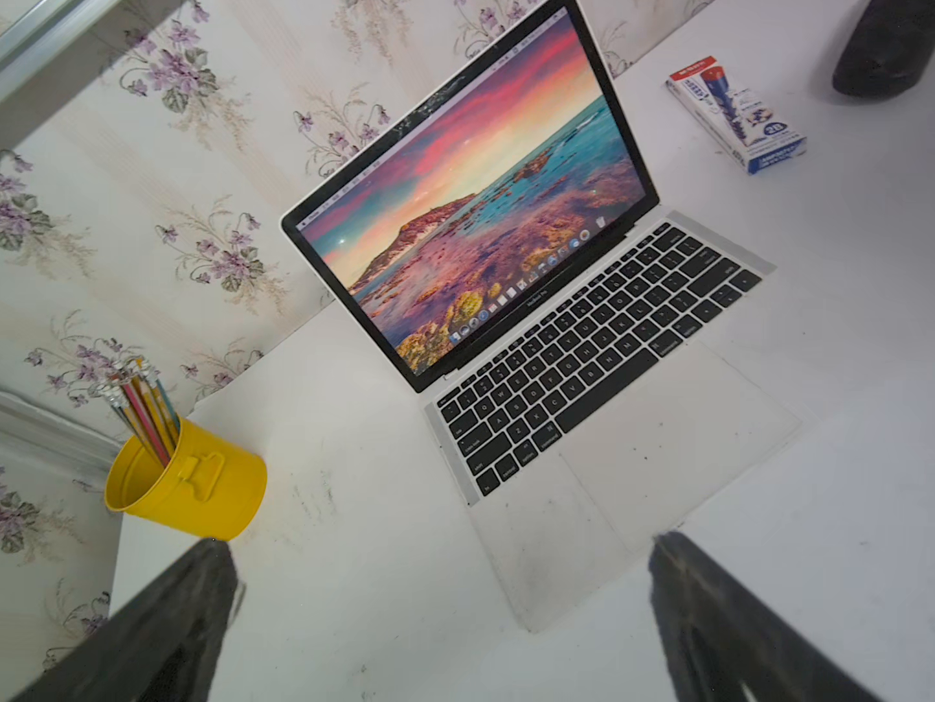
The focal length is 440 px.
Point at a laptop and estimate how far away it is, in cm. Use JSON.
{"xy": [491, 238], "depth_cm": 40.1}
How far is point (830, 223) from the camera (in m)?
0.348
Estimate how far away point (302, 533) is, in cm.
42.3
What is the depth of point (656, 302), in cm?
37.2
